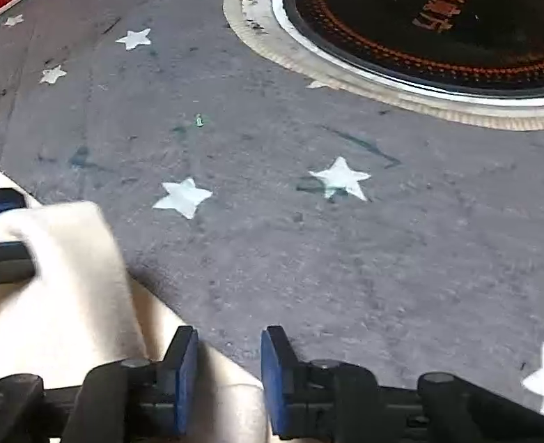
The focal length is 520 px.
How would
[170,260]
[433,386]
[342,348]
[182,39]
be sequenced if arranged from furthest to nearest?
1. [182,39]
2. [170,260]
3. [342,348]
4. [433,386]

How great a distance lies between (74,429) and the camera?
0.228ft

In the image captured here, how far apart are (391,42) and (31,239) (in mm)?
242

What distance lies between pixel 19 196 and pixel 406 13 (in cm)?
27.5

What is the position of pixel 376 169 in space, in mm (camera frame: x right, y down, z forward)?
(46, -23, 225)

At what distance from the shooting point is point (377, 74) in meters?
0.274

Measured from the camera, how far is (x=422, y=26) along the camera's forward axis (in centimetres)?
30.9

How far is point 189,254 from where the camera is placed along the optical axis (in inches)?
8.01

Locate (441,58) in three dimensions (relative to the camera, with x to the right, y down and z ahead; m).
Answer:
(0.101, -0.094, 0.283)

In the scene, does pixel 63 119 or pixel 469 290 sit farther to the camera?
pixel 63 119

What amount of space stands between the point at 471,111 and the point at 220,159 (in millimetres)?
130

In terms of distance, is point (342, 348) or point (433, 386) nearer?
point (433, 386)

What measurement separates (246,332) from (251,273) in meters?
0.025

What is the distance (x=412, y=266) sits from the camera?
193 millimetres

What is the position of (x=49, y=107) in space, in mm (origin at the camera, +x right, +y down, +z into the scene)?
(-131, -67, 280)

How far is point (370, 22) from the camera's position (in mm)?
315

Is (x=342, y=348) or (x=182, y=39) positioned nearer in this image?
(x=342, y=348)

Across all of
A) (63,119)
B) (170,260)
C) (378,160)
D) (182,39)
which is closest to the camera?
(170,260)

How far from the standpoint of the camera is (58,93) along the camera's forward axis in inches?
11.36

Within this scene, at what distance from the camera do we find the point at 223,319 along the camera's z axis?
0.603 feet

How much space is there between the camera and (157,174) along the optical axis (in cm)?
23.5

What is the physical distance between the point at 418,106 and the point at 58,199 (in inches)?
7.26

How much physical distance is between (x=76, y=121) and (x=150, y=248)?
0.348 ft
